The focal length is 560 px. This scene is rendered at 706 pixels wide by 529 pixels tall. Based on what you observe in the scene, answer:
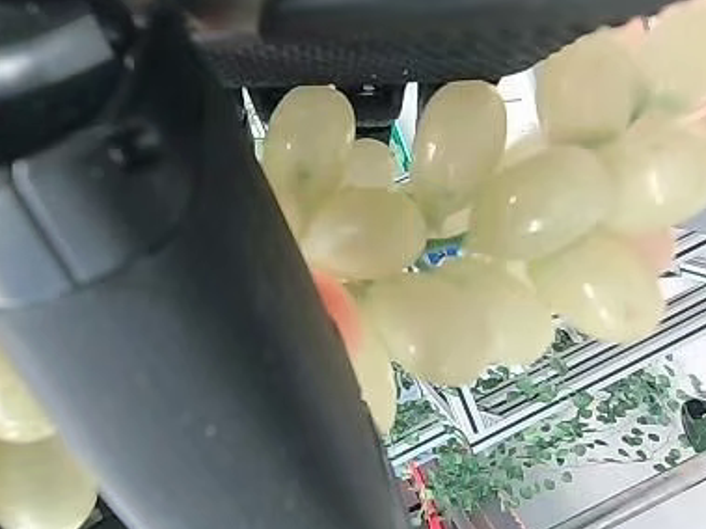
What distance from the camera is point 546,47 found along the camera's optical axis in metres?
0.078

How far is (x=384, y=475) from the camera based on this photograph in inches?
3.74

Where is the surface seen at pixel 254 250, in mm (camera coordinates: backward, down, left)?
(-65, -2, 12)

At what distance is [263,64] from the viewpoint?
8.6 centimetres

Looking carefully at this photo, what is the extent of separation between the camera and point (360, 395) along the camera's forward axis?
0.291 ft

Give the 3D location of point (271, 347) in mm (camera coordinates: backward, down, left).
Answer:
(-67, 10, 10)

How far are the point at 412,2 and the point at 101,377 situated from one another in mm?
51

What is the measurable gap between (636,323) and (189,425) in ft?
0.286

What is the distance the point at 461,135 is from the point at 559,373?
1.091m

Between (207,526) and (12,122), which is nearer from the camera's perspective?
(12,122)

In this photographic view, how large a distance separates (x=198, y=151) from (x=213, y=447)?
36 millimetres

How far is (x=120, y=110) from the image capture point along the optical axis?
0.050m

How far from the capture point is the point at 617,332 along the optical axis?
0.113 meters

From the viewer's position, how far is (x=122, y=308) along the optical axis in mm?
56

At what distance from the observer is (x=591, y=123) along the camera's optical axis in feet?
0.363

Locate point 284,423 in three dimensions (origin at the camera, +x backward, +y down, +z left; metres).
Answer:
(-0.071, 0.021, 0.009)

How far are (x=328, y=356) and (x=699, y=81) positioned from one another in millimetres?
89

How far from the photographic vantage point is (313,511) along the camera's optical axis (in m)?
0.080

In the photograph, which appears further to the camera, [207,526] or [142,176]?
[207,526]
